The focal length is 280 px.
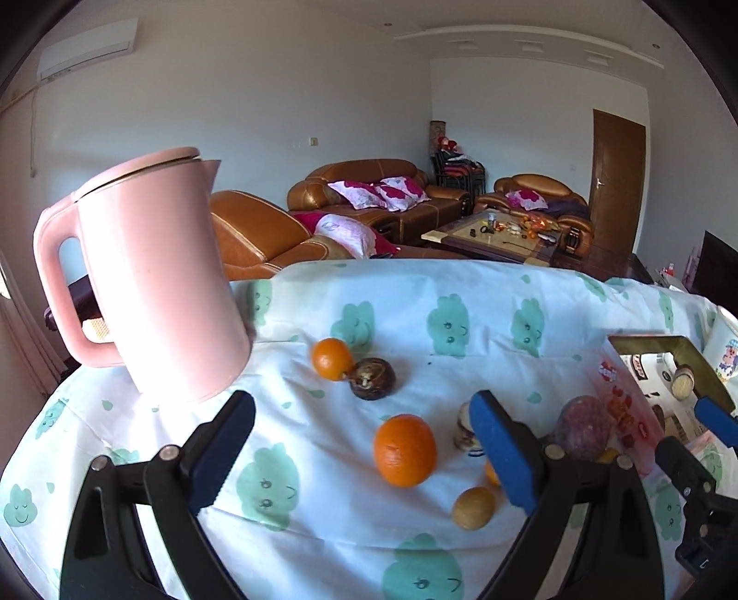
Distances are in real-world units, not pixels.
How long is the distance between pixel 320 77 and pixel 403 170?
5.018ft

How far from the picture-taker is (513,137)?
3.08 meters

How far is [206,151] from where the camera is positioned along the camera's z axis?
5.432 feet

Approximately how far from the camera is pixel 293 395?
0.731ft

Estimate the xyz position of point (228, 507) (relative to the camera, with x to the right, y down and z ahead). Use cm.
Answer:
(-8.7, 12.7, 14.0)

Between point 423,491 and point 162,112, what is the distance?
7.839ft

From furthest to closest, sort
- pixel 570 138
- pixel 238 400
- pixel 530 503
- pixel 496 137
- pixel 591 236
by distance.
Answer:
1. pixel 496 137
2. pixel 570 138
3. pixel 591 236
4. pixel 238 400
5. pixel 530 503

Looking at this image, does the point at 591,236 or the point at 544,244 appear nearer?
the point at 544,244

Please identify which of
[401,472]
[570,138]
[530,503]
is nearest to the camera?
[530,503]

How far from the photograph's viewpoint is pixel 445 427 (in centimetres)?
19.9

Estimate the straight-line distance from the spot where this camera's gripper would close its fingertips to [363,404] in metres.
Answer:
0.10

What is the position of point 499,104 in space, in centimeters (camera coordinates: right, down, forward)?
(206.7, -313.4, 292.6)

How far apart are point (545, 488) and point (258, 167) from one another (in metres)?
2.57

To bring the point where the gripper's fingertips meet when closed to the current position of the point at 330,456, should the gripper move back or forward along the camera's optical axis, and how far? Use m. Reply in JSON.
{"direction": "forward", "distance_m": 0.045}

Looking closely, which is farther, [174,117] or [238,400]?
[174,117]

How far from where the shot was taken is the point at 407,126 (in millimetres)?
3289

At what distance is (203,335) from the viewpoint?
0.22m

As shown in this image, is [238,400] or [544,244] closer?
[238,400]

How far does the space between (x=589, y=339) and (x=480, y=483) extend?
23.1 centimetres

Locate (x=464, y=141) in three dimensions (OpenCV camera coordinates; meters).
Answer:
(1.610, -2.712, 3.558)

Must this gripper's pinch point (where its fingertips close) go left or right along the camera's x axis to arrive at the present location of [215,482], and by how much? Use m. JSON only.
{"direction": "left", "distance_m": 0.044}

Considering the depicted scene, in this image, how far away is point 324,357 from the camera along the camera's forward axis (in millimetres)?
238

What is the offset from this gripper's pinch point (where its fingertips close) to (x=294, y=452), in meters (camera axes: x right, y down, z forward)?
(-0.046, 0.061, 0.048)

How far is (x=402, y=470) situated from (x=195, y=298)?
200 mm

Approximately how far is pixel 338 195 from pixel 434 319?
2.27 m

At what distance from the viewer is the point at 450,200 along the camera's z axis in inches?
118.51

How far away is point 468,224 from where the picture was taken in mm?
1855
